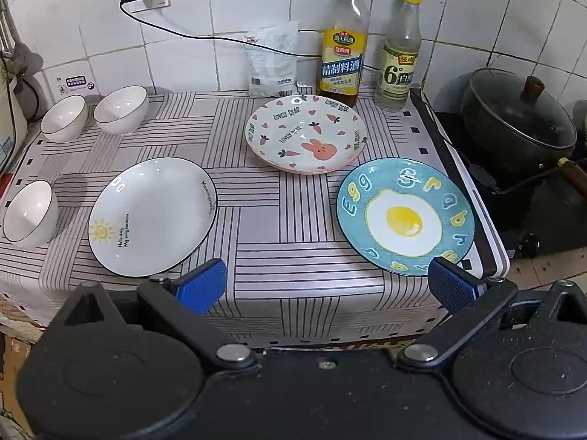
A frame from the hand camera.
Question: the pink rabbit plate located at (306, 134) how wide
A rough figure will do. Spell it out.
Answer: Twenty centimetres

Question: The pink rabbit plate located at (306, 134) to the blue egg plate located at (406, 214), how far? A rough figure will do. Spell it out.
Answer: Twenty-two centimetres

Question: Need depth of the bag located at (271, 61) from the camera. A rough figure will do. Spell it out.
Answer: Fifty-five centimetres

Question: Any idea how far the bag located at (271, 61) is from the black lidded pot located at (518, 116)? A rough figure will do. Spell it out.
Answer: Forty-seven centimetres

